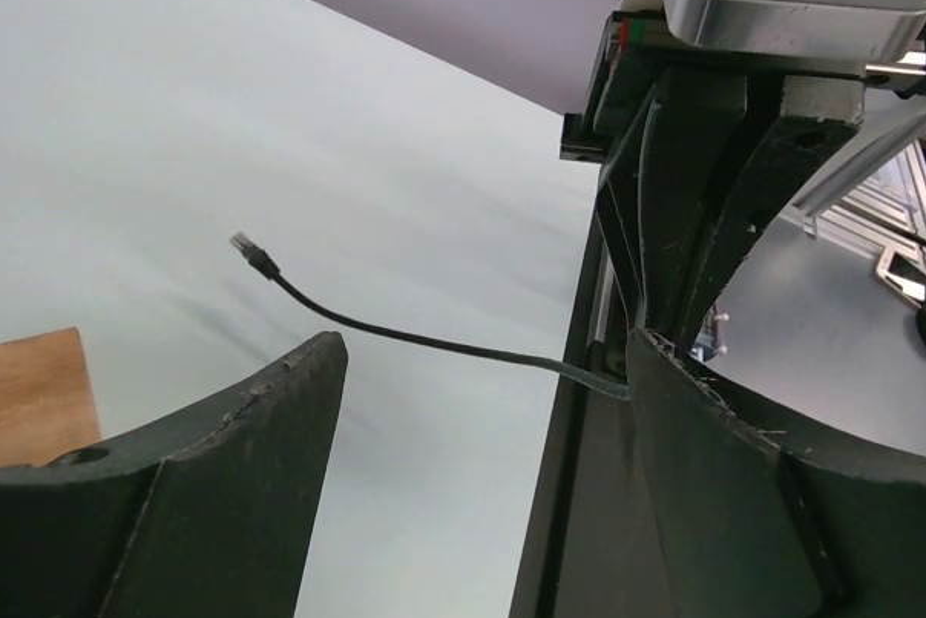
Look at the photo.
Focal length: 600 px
> what's the side-to-side gap from the fingers to the wooden board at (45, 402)
(1) right 31.3 cm
(2) left 31.3 cm
(2)
> If I'm looking through this camera, how far away is the wooden board?
(1) 42.0 cm
(2) 16.5 cm
(3) 26.3 cm
(4) 10.3 cm
(1)
